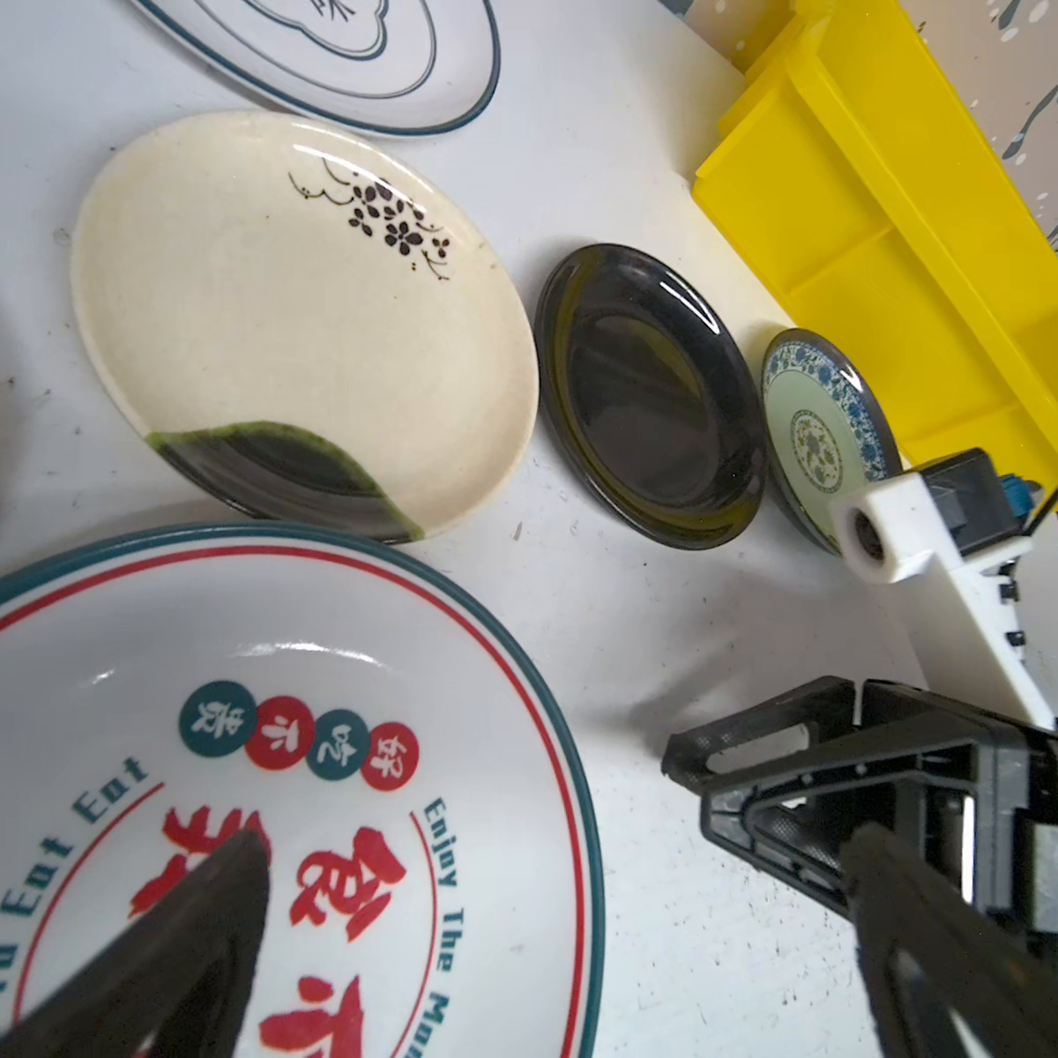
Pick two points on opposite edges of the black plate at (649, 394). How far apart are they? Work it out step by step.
True span: about 14.6 cm
Edge pixels: (572, 253), (726, 540)
Span in the image = sqrt((726 - 572)^2 + (540 - 253)^2) = 326 px
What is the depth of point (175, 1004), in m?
0.072
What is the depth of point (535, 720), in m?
0.199
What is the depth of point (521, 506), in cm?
24.5
